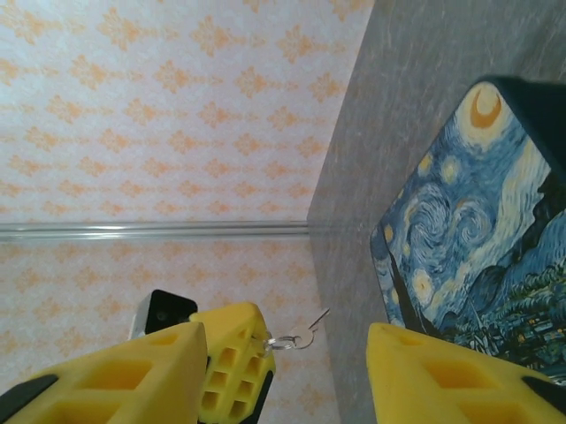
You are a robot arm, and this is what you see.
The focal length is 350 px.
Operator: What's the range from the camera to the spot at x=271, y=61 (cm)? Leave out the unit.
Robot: 53.7
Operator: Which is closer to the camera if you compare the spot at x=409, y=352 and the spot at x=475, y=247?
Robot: spot at x=409, y=352
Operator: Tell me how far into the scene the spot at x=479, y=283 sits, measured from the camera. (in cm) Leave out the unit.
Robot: 16.9
